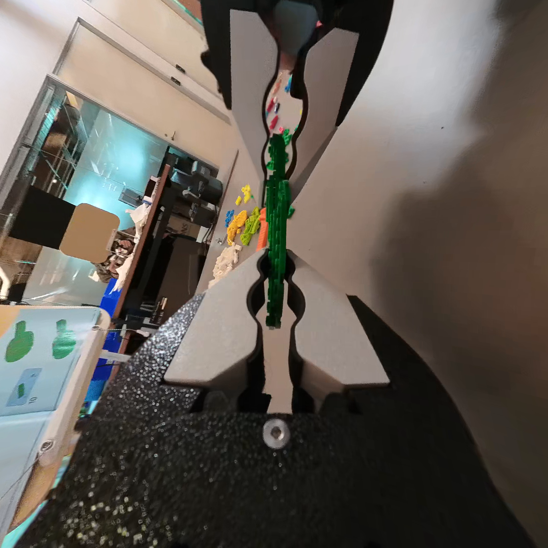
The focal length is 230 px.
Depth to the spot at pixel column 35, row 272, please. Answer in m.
2.965
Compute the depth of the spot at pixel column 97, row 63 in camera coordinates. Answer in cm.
326.0
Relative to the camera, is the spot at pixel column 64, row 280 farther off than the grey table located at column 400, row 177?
Yes
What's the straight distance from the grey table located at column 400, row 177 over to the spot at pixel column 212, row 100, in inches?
198.5
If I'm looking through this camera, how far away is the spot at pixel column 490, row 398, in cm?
10.2
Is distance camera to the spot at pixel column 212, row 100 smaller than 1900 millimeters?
No
